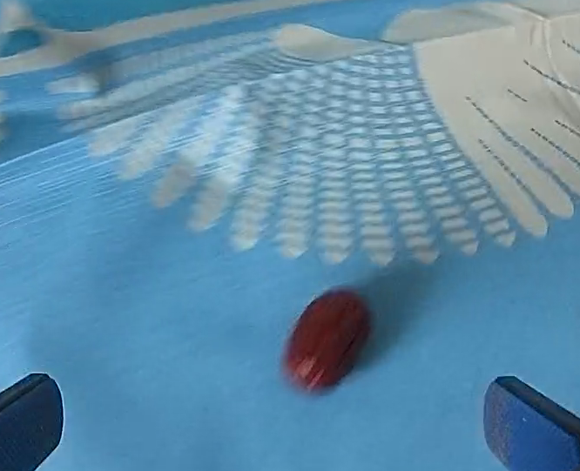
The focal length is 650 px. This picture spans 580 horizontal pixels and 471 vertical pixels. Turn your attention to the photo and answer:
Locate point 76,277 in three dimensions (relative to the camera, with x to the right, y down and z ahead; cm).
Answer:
(-5.9, 1.2, 17.1)

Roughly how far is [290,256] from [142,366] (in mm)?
48

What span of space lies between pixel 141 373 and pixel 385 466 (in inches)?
2.50

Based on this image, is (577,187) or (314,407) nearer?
(314,407)

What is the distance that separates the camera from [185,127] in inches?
7.74

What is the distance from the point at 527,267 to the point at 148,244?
0.339ft

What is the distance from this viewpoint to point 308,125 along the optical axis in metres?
0.20

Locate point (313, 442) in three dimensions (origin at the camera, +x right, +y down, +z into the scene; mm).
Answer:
(6, 48, 145)

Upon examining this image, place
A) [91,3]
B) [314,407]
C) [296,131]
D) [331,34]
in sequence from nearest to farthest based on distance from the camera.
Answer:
[314,407], [296,131], [331,34], [91,3]

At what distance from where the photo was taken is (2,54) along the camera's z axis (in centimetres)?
22.4

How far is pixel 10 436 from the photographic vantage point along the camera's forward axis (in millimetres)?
104

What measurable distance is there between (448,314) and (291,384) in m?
0.04

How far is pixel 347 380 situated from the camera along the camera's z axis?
153mm

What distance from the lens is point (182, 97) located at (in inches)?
8.02

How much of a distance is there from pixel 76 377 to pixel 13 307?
0.03 meters

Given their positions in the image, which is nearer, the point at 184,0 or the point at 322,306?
the point at 322,306

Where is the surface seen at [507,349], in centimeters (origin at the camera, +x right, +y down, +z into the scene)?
(5.4, 2.9, 15.4)

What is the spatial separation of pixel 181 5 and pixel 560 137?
0.16 meters

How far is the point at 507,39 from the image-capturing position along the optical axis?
21.1 centimetres

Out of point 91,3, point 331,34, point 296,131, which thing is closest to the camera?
point 296,131

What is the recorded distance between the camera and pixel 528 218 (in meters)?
0.17

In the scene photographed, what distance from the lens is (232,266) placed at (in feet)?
0.56

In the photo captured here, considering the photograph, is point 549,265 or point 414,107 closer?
point 549,265
